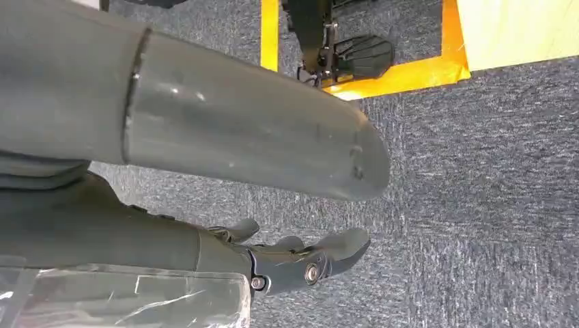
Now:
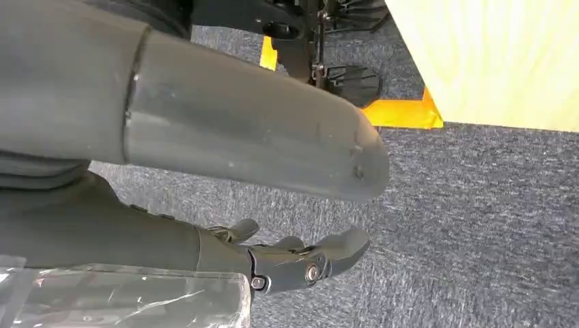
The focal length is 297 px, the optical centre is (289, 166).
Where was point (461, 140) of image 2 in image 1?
[494, 86]
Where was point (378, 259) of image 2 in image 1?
[425, 233]
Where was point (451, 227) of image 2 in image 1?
[502, 181]
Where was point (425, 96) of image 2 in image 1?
[444, 51]
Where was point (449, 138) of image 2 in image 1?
[480, 87]
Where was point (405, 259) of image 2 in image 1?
[456, 227]
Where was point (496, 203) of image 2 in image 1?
[549, 145]
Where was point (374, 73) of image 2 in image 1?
[384, 39]
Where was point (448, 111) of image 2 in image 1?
[478, 50]
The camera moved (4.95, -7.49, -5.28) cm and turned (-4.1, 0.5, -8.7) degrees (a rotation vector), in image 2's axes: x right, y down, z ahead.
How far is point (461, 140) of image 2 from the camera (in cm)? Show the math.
Same point in image 1: (494, 86)
Lens distortion: small
Corrected for the turn = (494, 86) rotated by (4.1, -0.5, 8.7) degrees = (505, 96)
Parallax in x = 505 - 461 = 44 px
Pixels from centre = 505 - 289 = 216 px
Depth = (focal length * move right - pixels from centre * move ahead) / parallax = (297 * 4.95 - 216 * (-5.28)) / 44 = (1470.15 - (-1140.48)) / 44 = 2610.63 / 44 = 59.3 cm
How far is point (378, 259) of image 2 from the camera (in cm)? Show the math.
Same point in image 1: (425, 233)
Lens distortion: small
Corrected for the turn = (425, 233) rotated by (4.1, -0.5, 8.7) degrees = (410, 230)
Parallax in x = 410 - 378 = 32 px
Pixels from centre = 410 - 289 = 121 px
Depth = (focal length * move right - pixels from centre * move ahead) / parallax = (297 * 4.95 - 121 * (-5.28)) / 32 = (1470.15 - (-638.88)) / 32 = 2109.03 / 32 = 65.9 cm
